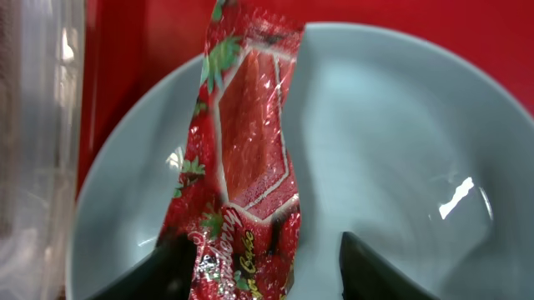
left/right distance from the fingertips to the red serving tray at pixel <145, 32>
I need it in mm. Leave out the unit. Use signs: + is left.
+51
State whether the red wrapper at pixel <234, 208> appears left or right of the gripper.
left
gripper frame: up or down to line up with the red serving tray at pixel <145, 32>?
up
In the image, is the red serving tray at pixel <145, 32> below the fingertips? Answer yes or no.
No
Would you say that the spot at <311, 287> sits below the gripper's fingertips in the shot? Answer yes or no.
Yes
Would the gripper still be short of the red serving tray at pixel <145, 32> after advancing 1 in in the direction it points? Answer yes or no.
Yes
